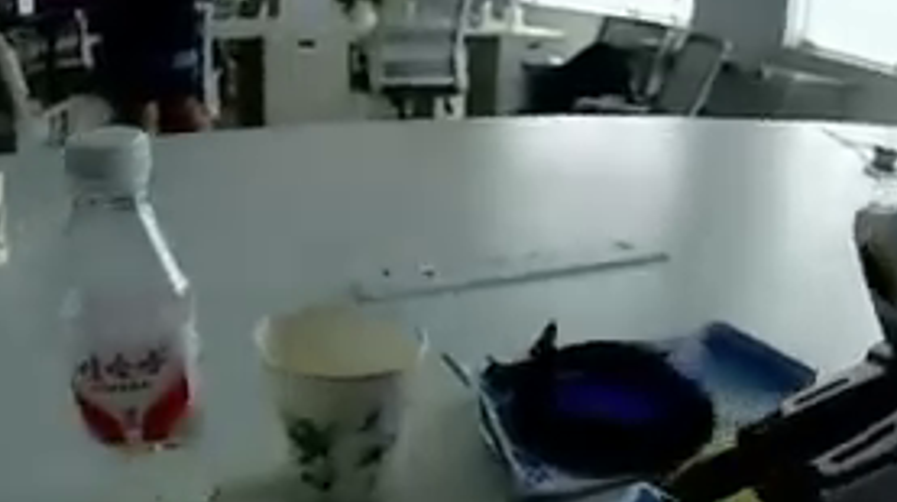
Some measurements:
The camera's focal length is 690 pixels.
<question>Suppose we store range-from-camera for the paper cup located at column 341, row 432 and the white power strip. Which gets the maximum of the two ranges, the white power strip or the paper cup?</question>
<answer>The white power strip</answer>
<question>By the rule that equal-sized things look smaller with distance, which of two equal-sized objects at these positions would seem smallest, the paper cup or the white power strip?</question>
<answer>The white power strip</answer>
